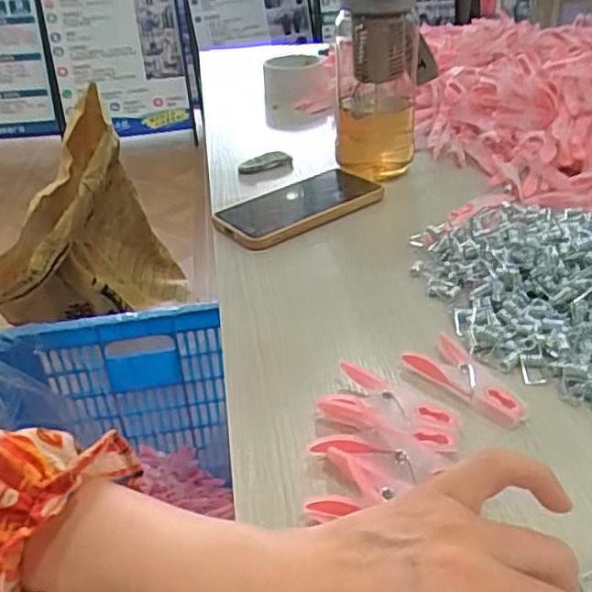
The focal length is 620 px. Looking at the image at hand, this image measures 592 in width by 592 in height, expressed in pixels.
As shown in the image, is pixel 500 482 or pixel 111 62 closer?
pixel 500 482

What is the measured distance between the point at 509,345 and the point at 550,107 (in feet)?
1.193

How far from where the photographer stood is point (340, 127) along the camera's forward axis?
643 mm

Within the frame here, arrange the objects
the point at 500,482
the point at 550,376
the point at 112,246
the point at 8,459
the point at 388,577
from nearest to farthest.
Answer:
the point at 388,577 < the point at 500,482 < the point at 8,459 < the point at 550,376 < the point at 112,246

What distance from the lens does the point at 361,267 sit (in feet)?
1.719

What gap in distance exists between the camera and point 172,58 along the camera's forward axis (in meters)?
2.732

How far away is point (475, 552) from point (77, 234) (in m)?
1.197

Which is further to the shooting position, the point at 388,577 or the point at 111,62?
the point at 111,62

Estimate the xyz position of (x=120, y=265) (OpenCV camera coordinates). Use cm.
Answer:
(-40.7, -7.1, 144.7)

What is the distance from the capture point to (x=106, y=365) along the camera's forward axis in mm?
1086

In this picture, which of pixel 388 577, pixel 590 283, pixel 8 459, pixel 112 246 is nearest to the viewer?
pixel 388 577

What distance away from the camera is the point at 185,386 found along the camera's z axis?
113.7cm

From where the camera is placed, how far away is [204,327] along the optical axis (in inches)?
42.57

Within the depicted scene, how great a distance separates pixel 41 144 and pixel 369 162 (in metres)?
2.372

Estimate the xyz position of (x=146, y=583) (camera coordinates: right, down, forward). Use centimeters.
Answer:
(-5.6, 10.7, 23.2)

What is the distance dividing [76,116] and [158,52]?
1576 mm

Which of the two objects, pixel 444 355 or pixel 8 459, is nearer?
pixel 8 459

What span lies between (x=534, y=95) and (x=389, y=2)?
0.207m

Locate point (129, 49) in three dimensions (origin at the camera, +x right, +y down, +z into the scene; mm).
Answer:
(-717, -1061, 2694)

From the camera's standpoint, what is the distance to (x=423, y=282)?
18.87 inches

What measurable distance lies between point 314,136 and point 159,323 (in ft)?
1.447

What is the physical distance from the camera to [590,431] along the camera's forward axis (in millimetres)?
345

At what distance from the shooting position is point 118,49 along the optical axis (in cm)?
269.8
